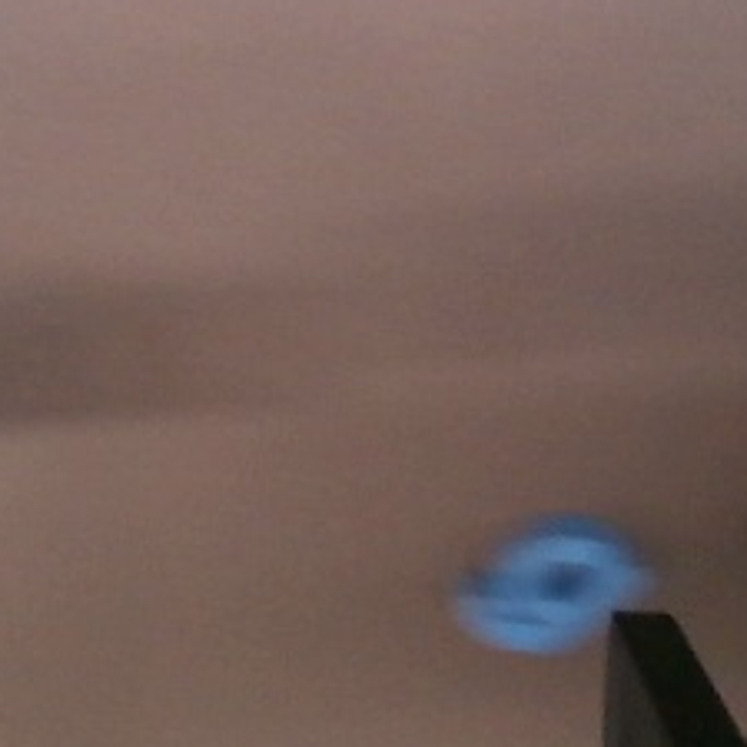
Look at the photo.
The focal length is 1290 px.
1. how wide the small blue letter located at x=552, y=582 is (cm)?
I'd estimate 3.8 cm.
